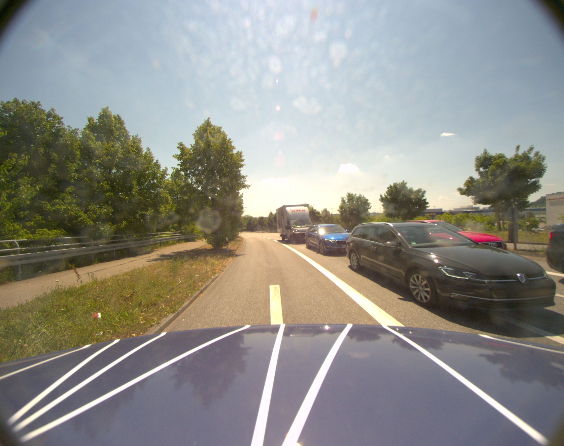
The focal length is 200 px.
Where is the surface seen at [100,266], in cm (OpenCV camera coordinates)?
(-824, 183, 893)

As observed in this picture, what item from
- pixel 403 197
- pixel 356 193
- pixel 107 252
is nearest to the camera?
pixel 107 252

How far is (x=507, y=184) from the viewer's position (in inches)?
755

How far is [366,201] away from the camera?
41530mm

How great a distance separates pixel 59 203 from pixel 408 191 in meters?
38.3

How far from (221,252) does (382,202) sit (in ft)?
106

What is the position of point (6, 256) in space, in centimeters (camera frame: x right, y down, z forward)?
(-793, 89, 567)

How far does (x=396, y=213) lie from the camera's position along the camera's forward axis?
34.8 m

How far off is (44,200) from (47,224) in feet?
4.90

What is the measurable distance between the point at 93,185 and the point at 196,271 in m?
7.13

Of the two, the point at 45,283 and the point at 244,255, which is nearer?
the point at 45,283

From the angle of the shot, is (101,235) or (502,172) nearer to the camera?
(101,235)

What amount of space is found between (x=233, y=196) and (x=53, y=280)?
8.65 m

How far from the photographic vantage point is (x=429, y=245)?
4.82 meters

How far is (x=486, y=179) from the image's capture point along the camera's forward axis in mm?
19398

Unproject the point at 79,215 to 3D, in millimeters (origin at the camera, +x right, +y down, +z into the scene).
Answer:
(-8430, -396, 8214)

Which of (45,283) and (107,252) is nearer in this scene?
(45,283)

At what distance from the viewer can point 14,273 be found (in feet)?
19.4

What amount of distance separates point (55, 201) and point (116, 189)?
179 inches

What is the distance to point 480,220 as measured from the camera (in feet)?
124

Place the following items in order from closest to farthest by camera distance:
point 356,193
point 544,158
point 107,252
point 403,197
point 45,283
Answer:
point 45,283 → point 107,252 → point 544,158 → point 403,197 → point 356,193

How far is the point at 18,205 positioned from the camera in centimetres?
672

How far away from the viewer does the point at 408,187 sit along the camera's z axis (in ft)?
113
